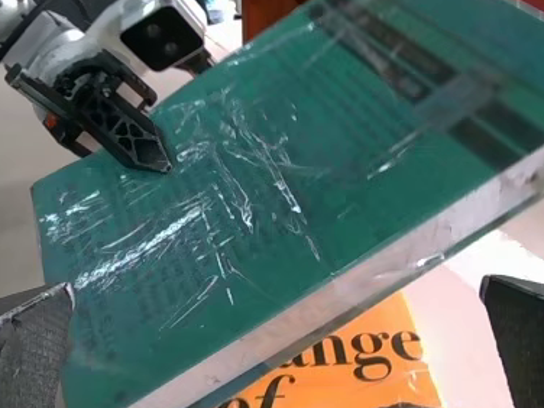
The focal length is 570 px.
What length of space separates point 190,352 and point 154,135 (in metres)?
0.14

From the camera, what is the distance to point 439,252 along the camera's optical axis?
203 millimetres

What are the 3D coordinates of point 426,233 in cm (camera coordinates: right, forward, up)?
(5.1, 19.5, -1.0)

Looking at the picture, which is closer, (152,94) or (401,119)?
(401,119)

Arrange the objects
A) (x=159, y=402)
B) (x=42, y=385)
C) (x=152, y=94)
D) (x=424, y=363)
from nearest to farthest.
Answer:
1. (x=42, y=385)
2. (x=159, y=402)
3. (x=424, y=363)
4. (x=152, y=94)

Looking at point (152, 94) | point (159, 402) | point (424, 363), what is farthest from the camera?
point (152, 94)

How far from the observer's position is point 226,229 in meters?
0.23

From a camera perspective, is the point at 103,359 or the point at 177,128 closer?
the point at 103,359

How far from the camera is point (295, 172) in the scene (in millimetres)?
237

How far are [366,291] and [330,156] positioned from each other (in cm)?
6.0

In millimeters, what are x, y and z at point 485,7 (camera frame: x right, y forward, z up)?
(85, 241, 79)

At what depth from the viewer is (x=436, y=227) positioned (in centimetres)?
19.5

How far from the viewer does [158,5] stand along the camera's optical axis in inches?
13.12

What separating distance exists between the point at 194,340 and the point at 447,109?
4.95 inches

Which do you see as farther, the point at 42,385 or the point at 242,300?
the point at 242,300

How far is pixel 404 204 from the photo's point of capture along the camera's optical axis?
0.657ft

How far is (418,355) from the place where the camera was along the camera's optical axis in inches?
10.27

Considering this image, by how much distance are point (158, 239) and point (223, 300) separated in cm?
5.5

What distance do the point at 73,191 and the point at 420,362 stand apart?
0.634 ft

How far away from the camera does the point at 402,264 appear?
0.20 meters

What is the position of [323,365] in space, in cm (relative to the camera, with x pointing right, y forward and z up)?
(2.3, 25.8, -7.3)

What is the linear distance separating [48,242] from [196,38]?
0.16m

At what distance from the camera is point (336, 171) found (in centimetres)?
22.7
